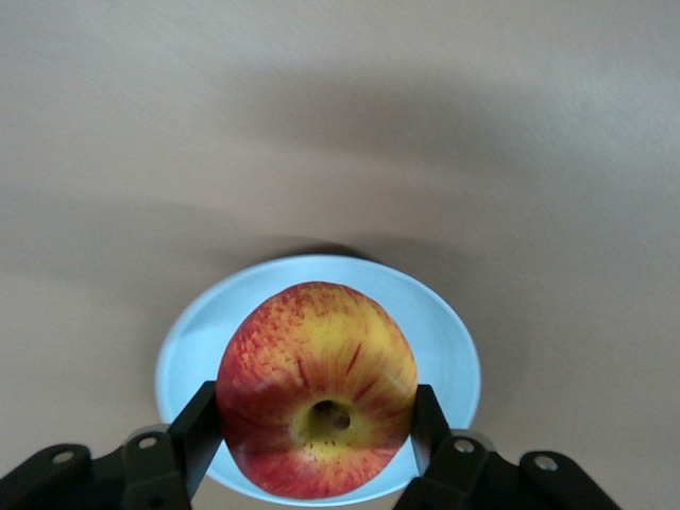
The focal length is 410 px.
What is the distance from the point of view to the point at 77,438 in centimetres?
29.0

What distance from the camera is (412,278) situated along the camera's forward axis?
0.770 feet

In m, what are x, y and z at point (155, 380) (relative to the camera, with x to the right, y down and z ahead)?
(-0.125, 0.081, 0.274)

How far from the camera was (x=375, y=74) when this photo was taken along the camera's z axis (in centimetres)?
20.6

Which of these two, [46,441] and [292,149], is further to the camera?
[46,441]

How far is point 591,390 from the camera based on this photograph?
11.71 inches

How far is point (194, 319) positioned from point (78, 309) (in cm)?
7.8

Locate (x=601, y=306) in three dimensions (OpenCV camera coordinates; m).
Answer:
(0.170, 0.031, 0.269)

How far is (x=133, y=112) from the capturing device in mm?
207

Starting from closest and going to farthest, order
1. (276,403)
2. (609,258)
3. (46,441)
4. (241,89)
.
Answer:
(276,403) → (241,89) → (609,258) → (46,441)

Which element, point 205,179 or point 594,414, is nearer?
point 205,179

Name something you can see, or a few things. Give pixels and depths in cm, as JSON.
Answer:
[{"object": "apple", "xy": [317, 390], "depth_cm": 11.8}]

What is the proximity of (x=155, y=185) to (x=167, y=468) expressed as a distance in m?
0.163

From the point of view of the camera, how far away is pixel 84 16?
0.623ft

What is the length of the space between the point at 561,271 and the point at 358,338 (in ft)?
0.623

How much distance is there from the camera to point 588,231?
0.247 meters

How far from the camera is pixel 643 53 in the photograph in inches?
8.22

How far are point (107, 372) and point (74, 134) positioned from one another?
0.152 m
